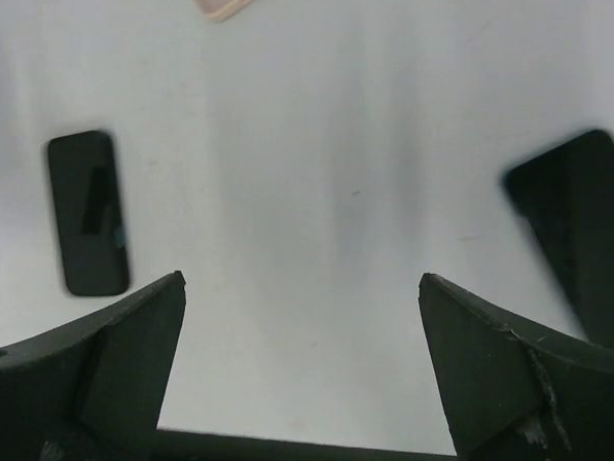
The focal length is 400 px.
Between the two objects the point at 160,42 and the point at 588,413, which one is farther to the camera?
the point at 160,42

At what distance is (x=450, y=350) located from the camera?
117 mm

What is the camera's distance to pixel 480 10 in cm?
26.7

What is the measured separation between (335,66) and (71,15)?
0.258 m

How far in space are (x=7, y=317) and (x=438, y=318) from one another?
0.475m

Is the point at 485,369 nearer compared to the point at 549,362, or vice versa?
the point at 549,362

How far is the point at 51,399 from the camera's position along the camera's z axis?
0.071 meters

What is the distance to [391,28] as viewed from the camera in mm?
285

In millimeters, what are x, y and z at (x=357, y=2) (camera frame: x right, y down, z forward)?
(36, -164, 290)

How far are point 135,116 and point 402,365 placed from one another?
30.7 centimetres

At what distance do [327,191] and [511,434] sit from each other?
23.8 cm

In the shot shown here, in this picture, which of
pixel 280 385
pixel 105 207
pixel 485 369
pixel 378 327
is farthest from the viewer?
pixel 105 207

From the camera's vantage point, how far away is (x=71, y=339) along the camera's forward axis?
0.086 metres

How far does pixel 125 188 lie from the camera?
1.195 feet

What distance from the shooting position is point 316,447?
0.332m

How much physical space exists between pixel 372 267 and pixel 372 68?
0.145 metres

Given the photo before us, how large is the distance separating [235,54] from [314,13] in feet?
0.228

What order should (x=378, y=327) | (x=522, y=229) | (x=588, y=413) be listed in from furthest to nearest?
(x=378, y=327), (x=522, y=229), (x=588, y=413)

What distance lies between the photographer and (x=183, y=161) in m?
0.344

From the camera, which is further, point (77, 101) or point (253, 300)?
point (77, 101)

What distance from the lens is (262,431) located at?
34.3 cm

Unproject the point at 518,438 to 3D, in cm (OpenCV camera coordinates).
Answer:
(4.3, 4.2, 8.0)

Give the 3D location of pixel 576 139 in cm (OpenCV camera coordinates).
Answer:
(17.0, -5.7, 25.3)
